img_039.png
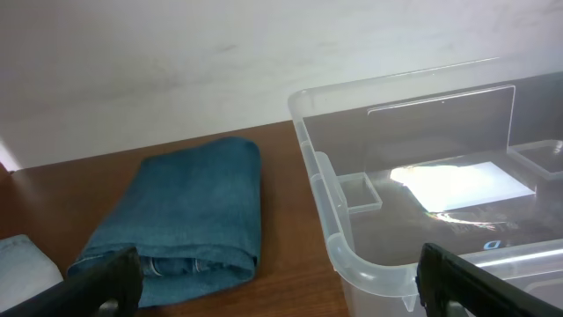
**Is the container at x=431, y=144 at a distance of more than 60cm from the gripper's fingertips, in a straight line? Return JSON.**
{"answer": false}

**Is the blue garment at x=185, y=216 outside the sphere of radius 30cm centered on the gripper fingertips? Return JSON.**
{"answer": false}

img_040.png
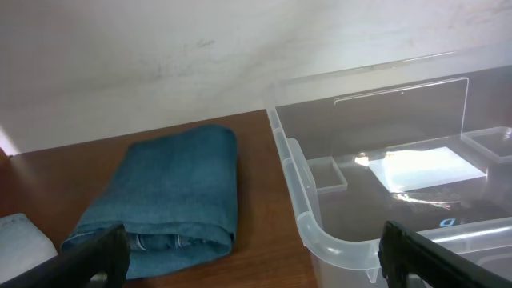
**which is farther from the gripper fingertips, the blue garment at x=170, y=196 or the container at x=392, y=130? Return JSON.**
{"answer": "container"}

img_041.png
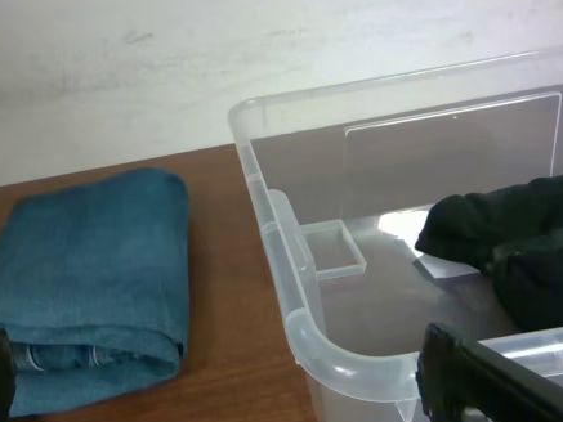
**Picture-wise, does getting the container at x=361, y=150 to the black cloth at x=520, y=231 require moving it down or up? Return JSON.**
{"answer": "down"}

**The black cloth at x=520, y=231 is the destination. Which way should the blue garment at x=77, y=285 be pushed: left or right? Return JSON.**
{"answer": "right"}

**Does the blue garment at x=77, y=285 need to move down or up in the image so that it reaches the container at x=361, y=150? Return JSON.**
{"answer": "up"}

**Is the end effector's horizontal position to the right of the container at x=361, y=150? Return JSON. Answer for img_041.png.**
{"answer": false}

